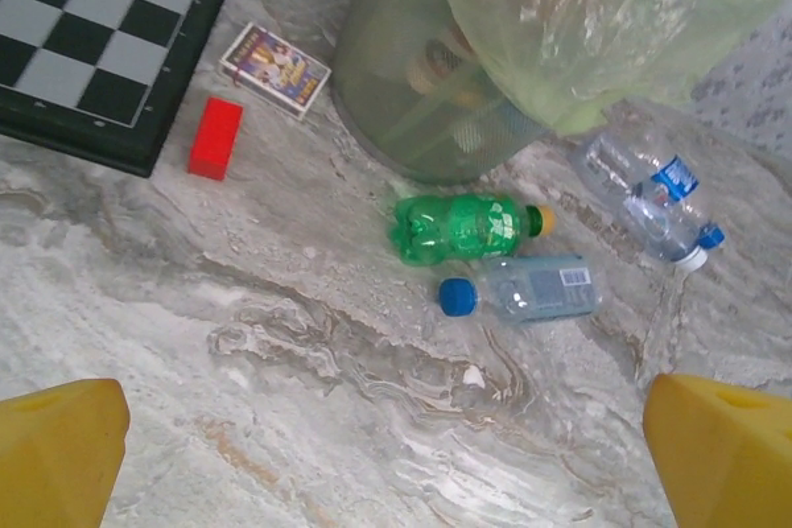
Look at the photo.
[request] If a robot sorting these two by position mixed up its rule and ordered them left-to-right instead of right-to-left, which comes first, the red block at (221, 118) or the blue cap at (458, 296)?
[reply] the red block
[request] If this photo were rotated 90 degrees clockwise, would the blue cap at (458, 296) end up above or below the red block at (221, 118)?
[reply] below
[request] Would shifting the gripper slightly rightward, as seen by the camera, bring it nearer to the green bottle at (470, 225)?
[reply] yes
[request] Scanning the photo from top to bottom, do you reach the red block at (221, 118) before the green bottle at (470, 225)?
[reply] yes
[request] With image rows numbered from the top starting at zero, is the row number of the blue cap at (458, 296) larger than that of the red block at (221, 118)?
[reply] yes
